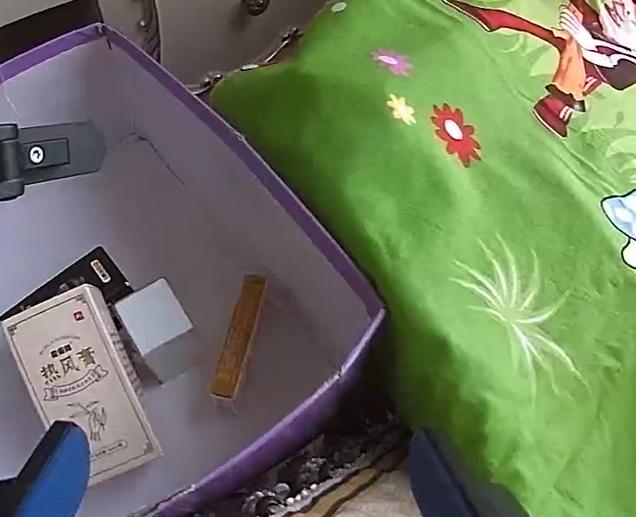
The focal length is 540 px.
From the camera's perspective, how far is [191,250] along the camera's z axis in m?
0.368

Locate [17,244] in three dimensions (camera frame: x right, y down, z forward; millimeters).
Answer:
(-230, -13, 369)

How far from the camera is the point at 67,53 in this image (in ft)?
1.125

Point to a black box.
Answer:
(94,271)

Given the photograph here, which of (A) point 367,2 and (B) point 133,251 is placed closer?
(A) point 367,2

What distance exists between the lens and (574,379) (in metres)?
0.207

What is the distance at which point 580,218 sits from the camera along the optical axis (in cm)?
25.2

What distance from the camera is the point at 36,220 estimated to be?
381 millimetres

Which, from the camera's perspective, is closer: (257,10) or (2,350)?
(2,350)

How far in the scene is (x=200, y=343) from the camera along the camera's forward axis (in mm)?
327

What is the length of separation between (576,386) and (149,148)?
0.357 meters

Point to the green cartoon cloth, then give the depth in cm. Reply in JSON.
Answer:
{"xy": [505, 179], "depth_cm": 25.9}

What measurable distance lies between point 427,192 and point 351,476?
0.417ft

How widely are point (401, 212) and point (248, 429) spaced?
14.6 centimetres

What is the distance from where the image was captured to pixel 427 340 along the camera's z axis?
0.202 m

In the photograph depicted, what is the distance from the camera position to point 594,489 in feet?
0.590

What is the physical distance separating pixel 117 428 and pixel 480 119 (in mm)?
248

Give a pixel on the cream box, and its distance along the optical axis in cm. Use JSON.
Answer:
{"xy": [85, 380], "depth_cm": 24.4}

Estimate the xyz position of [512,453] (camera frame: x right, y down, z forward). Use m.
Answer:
(0.073, 0.070, 0.179)

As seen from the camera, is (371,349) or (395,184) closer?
(371,349)
